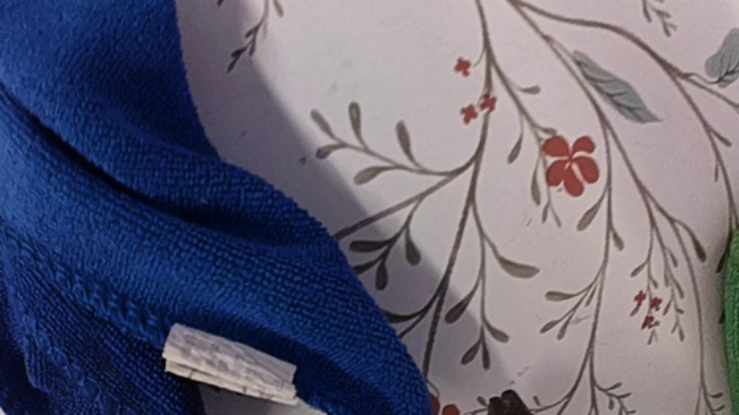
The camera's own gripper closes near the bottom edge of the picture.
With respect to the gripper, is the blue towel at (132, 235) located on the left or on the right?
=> Left.
